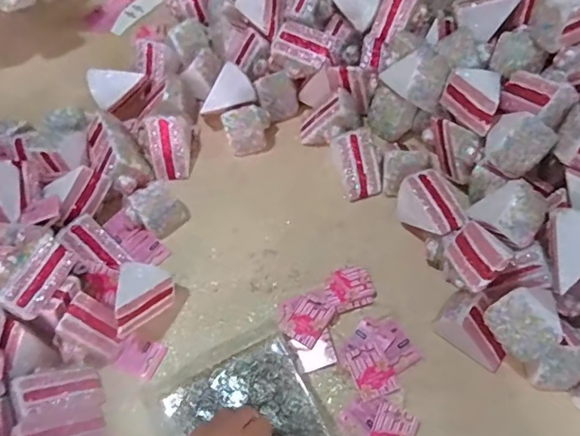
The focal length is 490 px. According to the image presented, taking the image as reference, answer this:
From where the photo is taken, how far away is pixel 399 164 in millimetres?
655

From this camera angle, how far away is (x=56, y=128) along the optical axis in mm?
753

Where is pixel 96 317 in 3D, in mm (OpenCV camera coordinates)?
(-226, 119, 581)

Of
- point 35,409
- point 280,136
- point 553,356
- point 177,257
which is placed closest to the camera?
point 553,356

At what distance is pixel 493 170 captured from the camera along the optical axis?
0.615 m

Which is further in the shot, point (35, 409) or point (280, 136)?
point (280, 136)

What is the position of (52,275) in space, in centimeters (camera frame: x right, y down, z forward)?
(-27.6, 7.1, 58.5)

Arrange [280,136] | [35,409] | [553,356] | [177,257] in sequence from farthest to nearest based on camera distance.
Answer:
1. [280,136]
2. [177,257]
3. [35,409]
4. [553,356]

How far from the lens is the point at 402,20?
0.747m

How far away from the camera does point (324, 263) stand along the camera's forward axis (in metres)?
0.658

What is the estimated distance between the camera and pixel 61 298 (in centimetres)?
58.5

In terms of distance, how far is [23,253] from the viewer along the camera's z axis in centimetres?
56.8

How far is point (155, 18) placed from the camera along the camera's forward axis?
956 mm

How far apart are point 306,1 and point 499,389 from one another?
64.7 cm

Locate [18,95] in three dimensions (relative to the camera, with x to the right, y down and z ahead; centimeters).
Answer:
(-48.6, -21.3, 94.5)

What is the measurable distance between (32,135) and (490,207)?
0.669 metres

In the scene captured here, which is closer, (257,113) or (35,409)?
(35,409)

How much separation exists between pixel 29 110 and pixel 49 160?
301 millimetres

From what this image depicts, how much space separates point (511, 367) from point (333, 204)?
12.42 inches

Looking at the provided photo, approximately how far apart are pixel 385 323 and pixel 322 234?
157 millimetres

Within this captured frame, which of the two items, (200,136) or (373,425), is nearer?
(373,425)

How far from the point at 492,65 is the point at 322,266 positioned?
1.202 feet

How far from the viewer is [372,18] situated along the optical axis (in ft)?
2.535
